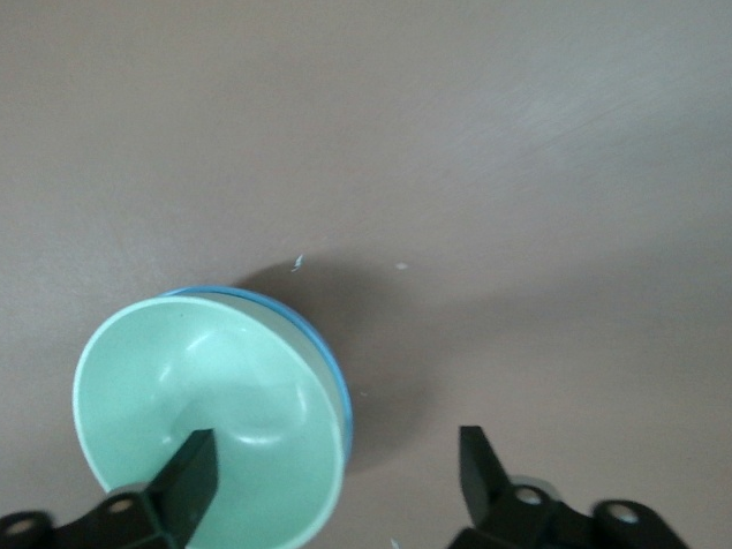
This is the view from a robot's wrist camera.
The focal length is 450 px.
(1) Are the camera and the blue bowl seen at [325, 350] separated by more than 10 inches? Write 1 for yes and 0 for no.
Solution: 0
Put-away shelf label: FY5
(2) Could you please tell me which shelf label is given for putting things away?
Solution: The shelf label given is FY5.
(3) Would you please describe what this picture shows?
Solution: A pale green bowl is stacked with a blue-rimmed one on a plain greyish-beige surface, with two black gripper fingers at the bottom of the view.
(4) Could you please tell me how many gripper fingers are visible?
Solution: Two gripper fingers
